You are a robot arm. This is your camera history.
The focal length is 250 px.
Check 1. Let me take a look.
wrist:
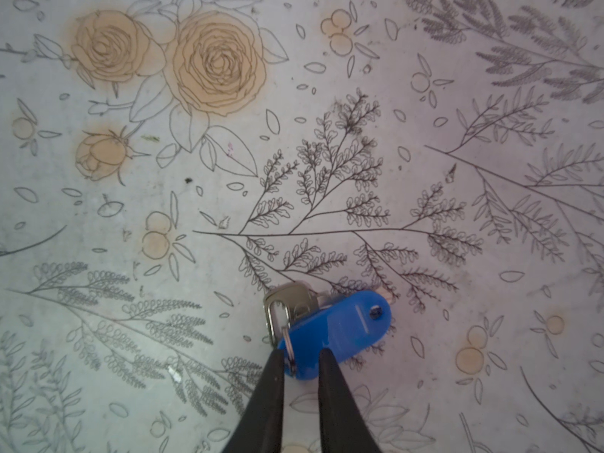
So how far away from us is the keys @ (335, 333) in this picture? around 9.8 cm
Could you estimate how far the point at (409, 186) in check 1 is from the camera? around 10.7 cm
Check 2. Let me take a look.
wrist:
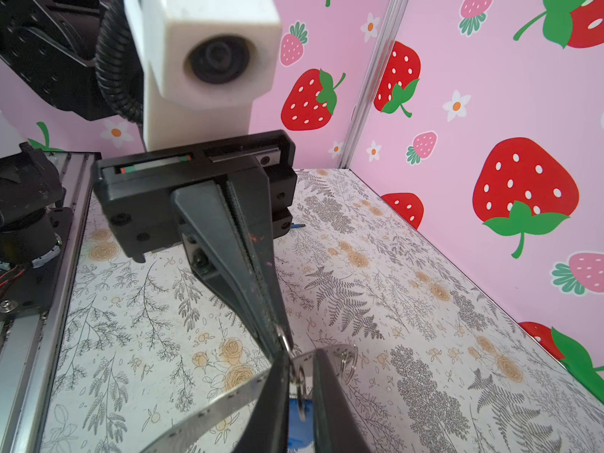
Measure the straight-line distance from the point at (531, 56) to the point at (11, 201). around 82.6 cm
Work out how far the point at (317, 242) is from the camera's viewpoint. around 54.1 cm
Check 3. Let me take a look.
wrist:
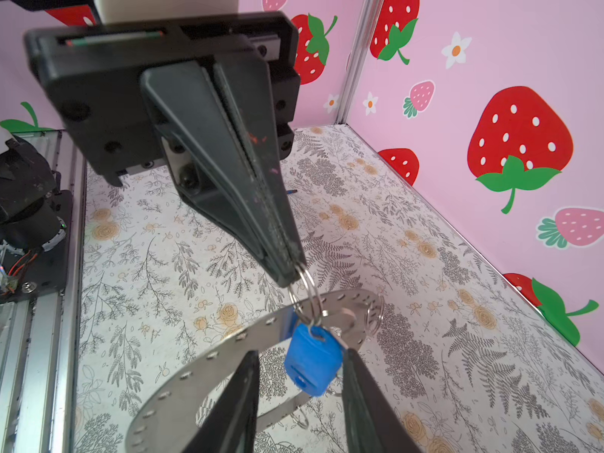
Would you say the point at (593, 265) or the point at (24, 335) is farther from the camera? the point at (593, 265)
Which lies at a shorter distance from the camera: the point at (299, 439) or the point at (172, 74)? the point at (172, 74)
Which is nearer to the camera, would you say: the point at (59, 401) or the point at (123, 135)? the point at (123, 135)
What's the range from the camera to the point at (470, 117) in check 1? around 10.9 cm
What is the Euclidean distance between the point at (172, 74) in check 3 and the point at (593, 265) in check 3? around 64.5 cm
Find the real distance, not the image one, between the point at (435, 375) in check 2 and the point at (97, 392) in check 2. around 42.7 cm
